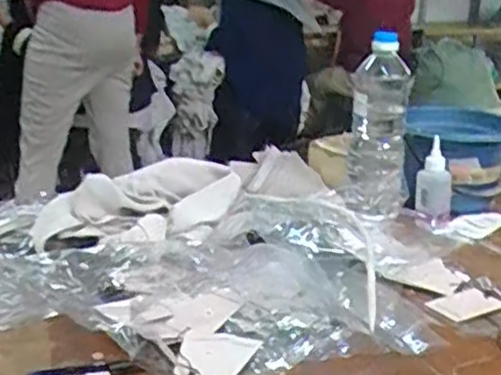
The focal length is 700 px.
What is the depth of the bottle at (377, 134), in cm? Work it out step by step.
Edge pixels: (382, 29), (373, 217)
Actual size ~ 25.6 cm
Apparent size = sqrt((382 - 373)**2 + (217 - 29)**2) = 188 px
Distance = focal length * actual size / apparent size = 700 * 25.6 / 188 = 95.3 cm
